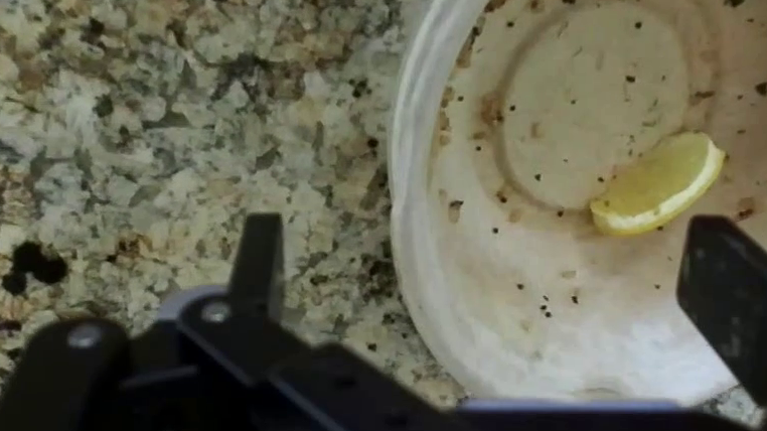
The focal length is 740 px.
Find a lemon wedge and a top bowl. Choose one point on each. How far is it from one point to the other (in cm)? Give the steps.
Lemon wedge: at (656, 185), depth ≈ 28.9 cm
Top bowl: at (595, 90), depth ≈ 28.0 cm
Gap in the image plane ≈ 4.5 cm
Depth gap = 28.9 - 28.0 = 0.9 cm
Total distance = √(gap in the image plane² + depth gap²) = √(4.5² + 0.9²) = 4.6 cm
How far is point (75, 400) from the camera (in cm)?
9.4
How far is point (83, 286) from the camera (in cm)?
31.6
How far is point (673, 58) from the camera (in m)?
0.284
